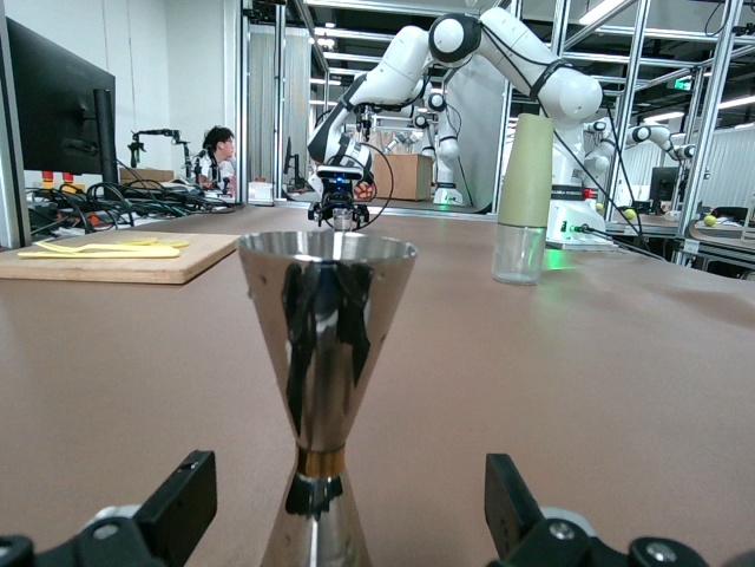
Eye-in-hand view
up/down move to align with the jigger (tool frame) ... up by 67 mm
